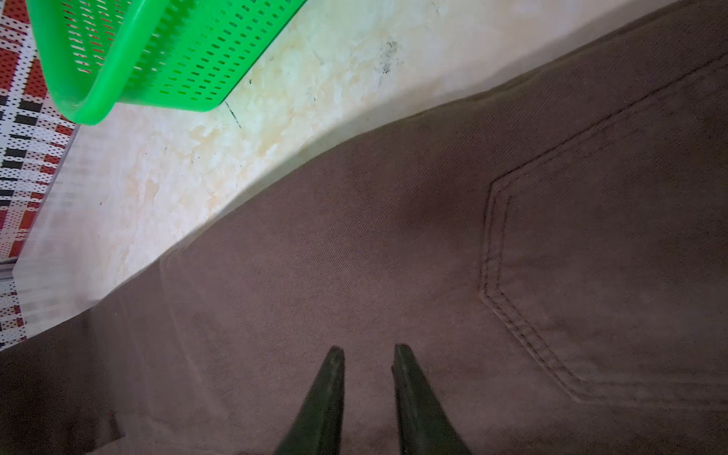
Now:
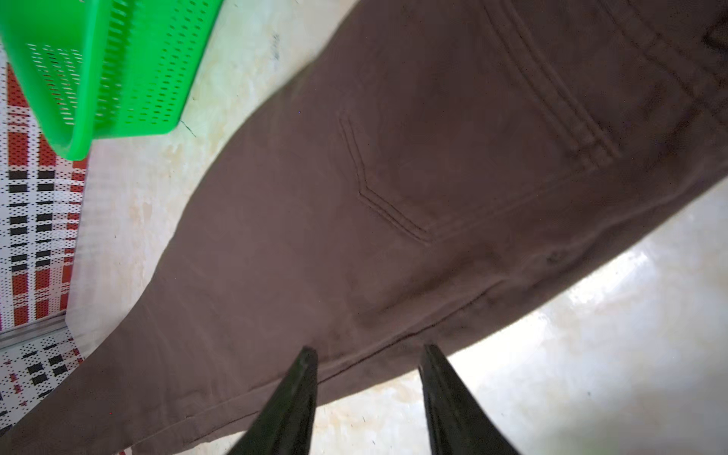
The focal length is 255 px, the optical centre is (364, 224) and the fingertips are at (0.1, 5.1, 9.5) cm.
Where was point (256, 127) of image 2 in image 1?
[356, 161]
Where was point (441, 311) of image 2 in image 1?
out of view
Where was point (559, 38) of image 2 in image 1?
out of view
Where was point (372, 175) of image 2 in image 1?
[512, 276]
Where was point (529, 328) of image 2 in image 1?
out of view
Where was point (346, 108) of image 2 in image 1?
[513, 185]
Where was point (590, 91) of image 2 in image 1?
out of view
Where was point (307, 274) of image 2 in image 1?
[363, 355]
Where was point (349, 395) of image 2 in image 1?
out of view
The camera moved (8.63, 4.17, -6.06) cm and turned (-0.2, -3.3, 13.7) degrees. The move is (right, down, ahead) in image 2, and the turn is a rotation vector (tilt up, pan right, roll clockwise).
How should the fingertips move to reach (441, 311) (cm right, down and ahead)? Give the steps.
In image 1: out of view, so can't triangulate
Depth by eye ≈ 19.2 cm
Right of the camera ≈ 5.8 cm
Down from the camera ≈ 6.1 cm
Offset = (right, down, depth) − fingertips = (5.8, 6.1, 19.2) − (0.1, 5.1, 9.5) = (5.7, 1.0, 9.7) cm
Between the fingers? no
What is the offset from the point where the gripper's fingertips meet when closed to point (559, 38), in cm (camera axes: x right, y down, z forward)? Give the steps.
In image 1: out of view, so can't triangulate
Depth by eye ≈ 12.5 cm
Right of the camera ≈ 9.6 cm
Down from the camera ≈ -8.5 cm
Offset = (right, down, depth) − fingertips = (9.6, -8.5, 12.5) − (0.1, 5.1, 9.5) = (9.5, -13.6, 3.0) cm
Between the fingers? no
